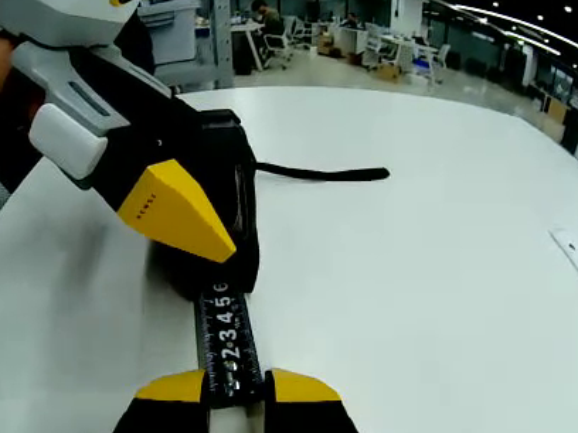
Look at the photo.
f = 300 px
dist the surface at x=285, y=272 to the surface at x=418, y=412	0.111 m.
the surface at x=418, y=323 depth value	0.155 m.
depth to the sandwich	Not in this picture.
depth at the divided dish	Not in this picture.
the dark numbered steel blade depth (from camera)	0.120 m.
